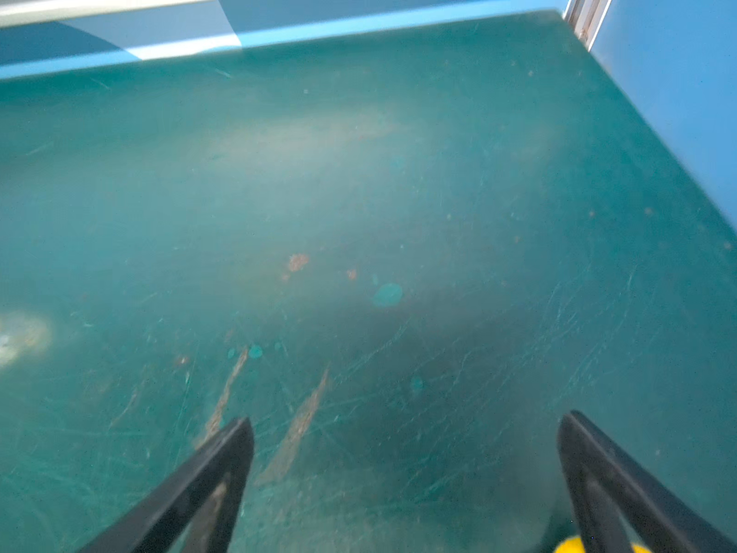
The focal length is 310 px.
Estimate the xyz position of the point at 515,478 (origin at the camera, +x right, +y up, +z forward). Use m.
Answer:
(0.072, -0.091, 0.148)

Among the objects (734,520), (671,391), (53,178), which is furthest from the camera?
(53,178)

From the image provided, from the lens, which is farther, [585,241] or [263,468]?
[585,241]

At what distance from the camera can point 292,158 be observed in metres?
0.278

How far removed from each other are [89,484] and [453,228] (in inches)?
9.77

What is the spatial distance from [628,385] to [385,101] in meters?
0.290

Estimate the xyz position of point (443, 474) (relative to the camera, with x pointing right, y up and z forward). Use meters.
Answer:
(0.038, -0.091, 0.153)

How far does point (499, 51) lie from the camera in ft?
1.074

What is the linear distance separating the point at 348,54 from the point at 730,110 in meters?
0.343

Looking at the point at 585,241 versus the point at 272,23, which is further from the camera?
the point at 272,23

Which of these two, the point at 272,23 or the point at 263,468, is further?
the point at 272,23

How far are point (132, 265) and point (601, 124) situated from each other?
1.312ft

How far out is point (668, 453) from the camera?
144 millimetres

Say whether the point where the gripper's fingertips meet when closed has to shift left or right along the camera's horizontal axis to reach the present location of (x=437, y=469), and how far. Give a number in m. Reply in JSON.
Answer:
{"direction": "right", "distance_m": 0.027}

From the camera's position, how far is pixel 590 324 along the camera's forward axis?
0.178 m

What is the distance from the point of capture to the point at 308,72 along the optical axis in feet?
1.129

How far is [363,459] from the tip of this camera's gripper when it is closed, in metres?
0.076

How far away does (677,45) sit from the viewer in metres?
0.220

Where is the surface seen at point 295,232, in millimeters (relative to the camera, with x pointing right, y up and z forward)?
(-53, 31, 237)

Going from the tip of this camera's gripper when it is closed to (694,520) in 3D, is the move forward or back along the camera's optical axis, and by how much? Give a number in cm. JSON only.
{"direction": "back", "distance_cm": 4.6}

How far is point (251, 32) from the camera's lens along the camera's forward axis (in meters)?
0.374

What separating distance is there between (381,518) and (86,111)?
1.479ft

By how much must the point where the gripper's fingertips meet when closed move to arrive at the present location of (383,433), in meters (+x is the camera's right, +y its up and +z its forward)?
(0.001, -0.029, 0.069)

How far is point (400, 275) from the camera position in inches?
8.24

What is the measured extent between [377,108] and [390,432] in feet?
0.876

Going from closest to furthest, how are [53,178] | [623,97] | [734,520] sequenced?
[734,520] < [623,97] < [53,178]

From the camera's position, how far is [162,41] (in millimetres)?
376
